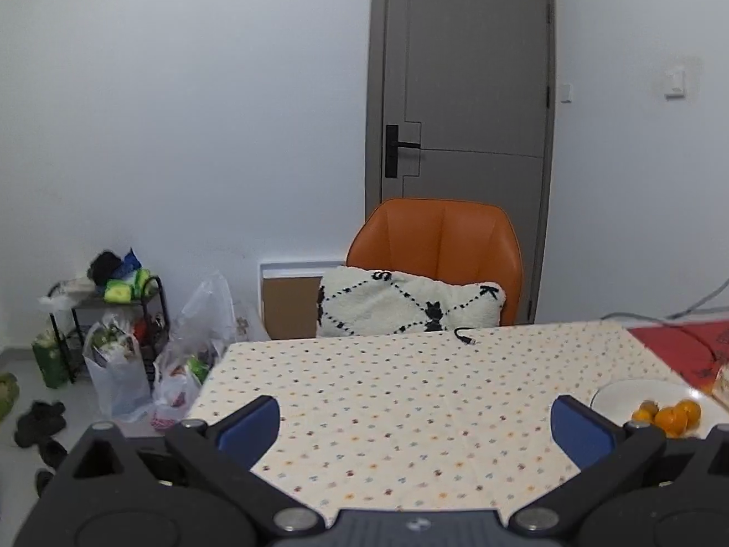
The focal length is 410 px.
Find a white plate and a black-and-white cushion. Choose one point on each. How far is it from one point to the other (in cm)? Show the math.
White plate: at (616, 400), depth ≈ 47.3 cm
Black-and-white cushion: at (358, 302), depth ≈ 102.8 cm
Offset across the image ≈ 42.1 cm
Depth offset = 102.8 - 47.3 = 55.5 cm
Total distance = √(offset across the image² + depth offset²) = √(42.1² + 55.5²) = 69.7 cm
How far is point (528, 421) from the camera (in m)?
0.481
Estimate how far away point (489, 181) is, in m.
1.876
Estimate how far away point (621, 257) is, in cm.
142.1
